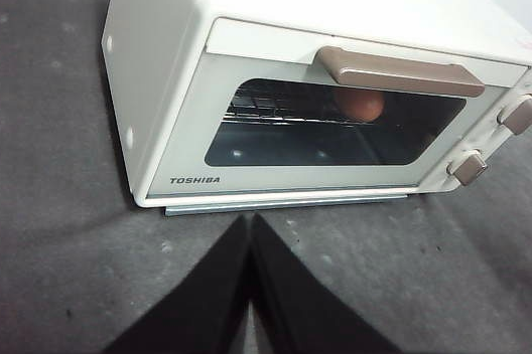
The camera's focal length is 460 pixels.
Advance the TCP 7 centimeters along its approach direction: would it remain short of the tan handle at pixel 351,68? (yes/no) yes
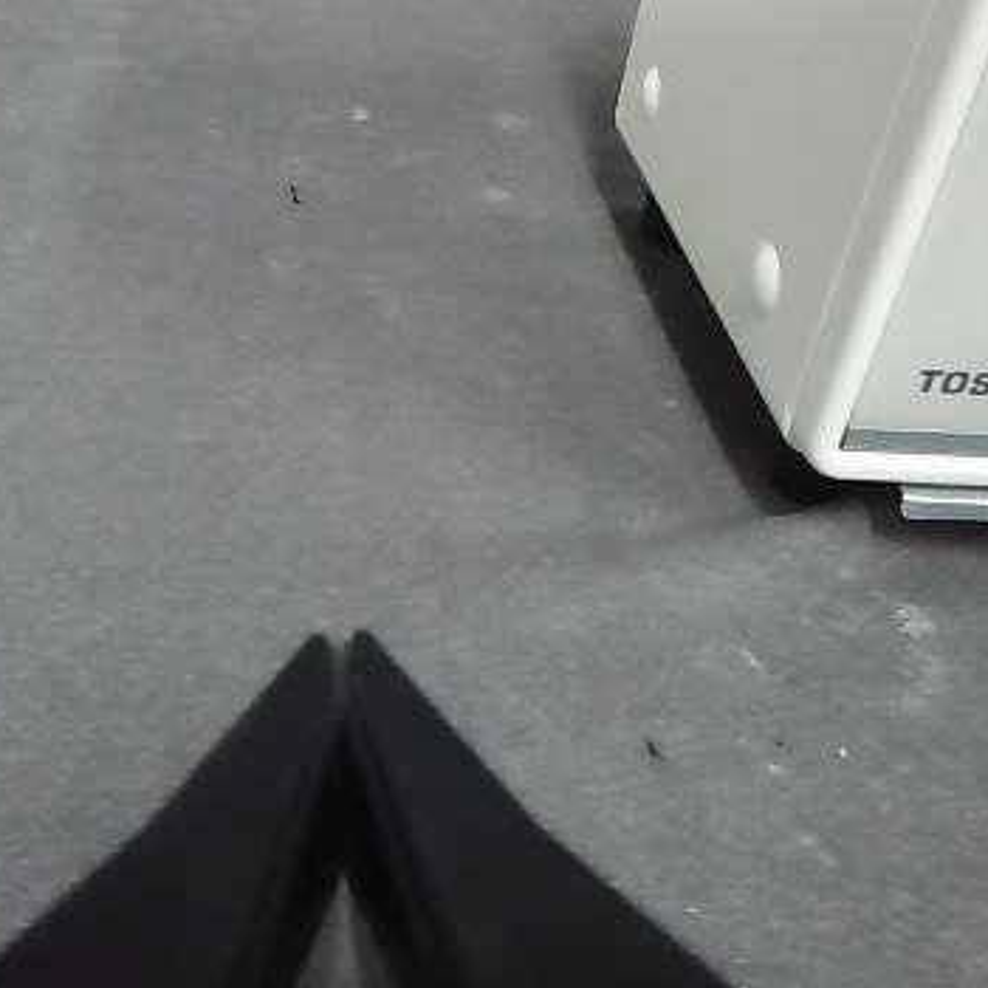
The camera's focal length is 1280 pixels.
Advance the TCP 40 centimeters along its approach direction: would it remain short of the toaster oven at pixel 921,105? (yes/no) no
